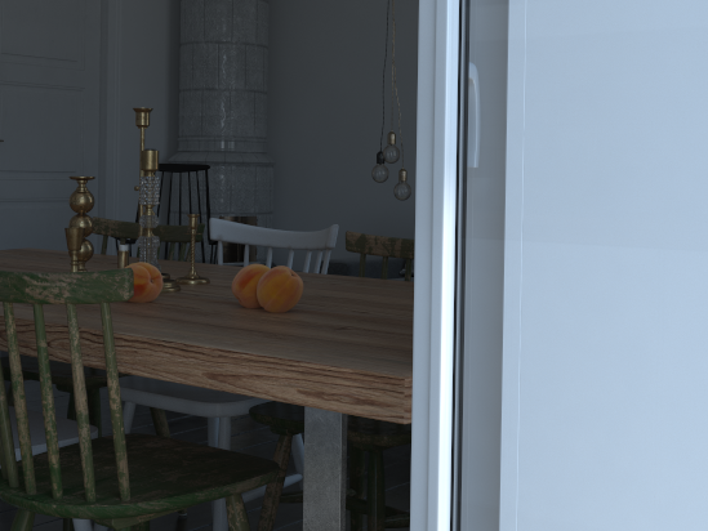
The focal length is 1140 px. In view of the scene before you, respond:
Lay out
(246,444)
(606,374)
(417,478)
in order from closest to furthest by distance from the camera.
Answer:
(417,478)
(246,444)
(606,374)

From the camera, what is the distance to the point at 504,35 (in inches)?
643

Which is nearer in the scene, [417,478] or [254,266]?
[417,478]

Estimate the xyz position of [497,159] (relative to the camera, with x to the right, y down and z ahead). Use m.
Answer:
(2.09, -1.55, 16.42)

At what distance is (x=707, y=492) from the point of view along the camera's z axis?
633 inches

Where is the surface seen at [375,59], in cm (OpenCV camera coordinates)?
(14, -135, 740)

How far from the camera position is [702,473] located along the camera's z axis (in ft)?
52.9

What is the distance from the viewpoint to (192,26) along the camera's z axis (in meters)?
7.56

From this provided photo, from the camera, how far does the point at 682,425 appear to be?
640 inches

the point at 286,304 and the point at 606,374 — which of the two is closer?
the point at 286,304

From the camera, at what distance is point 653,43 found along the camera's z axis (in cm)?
1643

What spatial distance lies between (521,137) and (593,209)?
1505mm

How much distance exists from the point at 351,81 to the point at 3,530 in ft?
16.1

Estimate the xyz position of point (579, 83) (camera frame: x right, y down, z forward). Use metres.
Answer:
(3.32, -2.69, 16.47)

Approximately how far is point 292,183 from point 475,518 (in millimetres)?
9044

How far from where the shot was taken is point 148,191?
2.47 metres

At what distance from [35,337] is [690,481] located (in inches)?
606

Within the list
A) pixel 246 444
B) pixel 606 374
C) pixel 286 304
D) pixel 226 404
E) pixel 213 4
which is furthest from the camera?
pixel 606 374

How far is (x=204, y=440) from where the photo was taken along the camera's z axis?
4169 mm

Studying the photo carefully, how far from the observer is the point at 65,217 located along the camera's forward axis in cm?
737

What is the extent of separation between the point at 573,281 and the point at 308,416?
14917 mm

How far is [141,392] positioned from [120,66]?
201 inches
